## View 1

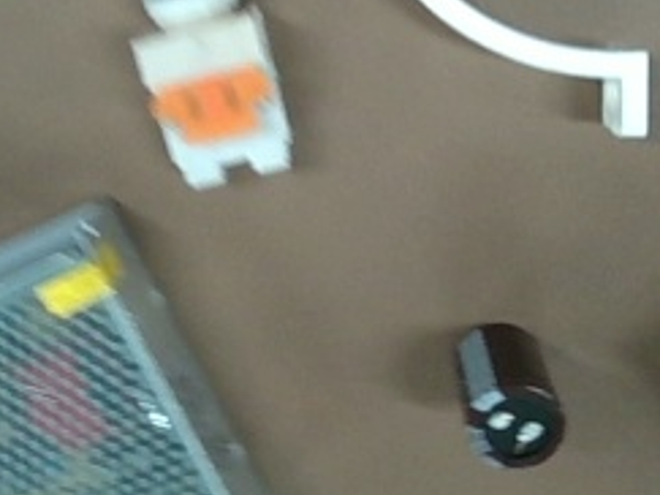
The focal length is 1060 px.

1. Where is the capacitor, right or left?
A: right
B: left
A
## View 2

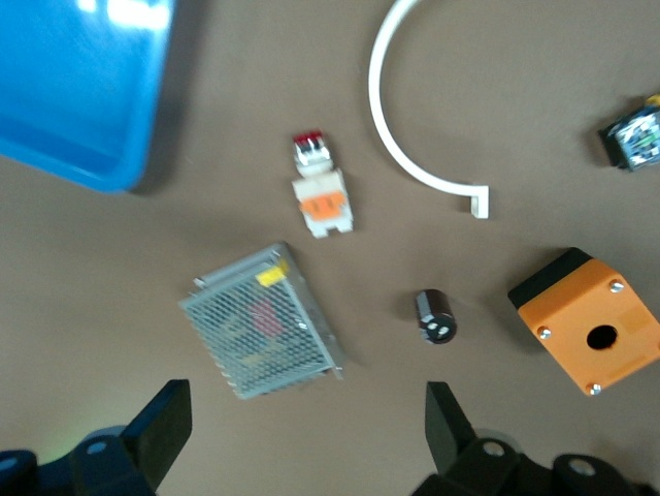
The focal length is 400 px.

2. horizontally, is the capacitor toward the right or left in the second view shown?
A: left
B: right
B
